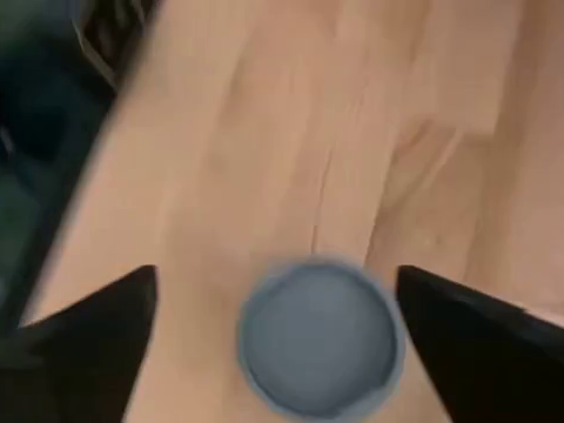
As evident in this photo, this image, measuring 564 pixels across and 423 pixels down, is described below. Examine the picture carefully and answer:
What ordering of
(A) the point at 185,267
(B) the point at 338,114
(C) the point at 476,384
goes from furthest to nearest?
1. (B) the point at 338,114
2. (A) the point at 185,267
3. (C) the point at 476,384

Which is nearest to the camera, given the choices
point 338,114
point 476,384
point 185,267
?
point 476,384

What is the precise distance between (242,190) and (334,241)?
0.05m

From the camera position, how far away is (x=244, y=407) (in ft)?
0.56

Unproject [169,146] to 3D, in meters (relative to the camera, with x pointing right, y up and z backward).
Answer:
(-0.060, 0.035, -0.199)

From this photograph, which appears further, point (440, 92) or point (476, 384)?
point (440, 92)

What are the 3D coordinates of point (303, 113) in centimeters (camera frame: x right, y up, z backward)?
(1.1, 5.2, -20.5)

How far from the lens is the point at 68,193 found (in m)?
0.19

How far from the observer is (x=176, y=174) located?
7.70 inches

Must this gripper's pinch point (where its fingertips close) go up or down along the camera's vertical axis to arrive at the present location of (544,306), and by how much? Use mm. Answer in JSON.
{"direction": "down", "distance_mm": 24}

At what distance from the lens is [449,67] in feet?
0.70

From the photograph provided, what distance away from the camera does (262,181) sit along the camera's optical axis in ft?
0.64

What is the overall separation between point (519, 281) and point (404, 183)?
0.07m

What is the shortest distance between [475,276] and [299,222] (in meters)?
0.09

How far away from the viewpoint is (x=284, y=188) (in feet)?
0.64

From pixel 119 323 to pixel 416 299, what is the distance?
0.237 ft

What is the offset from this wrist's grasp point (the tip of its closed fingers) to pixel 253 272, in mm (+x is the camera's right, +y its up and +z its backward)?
(-14, -10, -76)

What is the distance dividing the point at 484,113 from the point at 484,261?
3.01 inches

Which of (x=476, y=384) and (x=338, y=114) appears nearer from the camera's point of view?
(x=476, y=384)

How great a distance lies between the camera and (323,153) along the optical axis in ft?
0.66

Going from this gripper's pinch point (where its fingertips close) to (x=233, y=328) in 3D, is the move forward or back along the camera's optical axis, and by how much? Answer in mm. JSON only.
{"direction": "forward", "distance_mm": 70}

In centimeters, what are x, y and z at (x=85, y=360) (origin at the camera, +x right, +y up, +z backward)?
(-3.5, -2.6, -6.4)

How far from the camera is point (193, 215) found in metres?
0.19

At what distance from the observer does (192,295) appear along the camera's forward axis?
0.18 meters

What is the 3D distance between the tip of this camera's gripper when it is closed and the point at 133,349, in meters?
0.04

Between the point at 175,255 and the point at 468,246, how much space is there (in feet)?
0.47

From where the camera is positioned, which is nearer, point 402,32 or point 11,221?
point 11,221
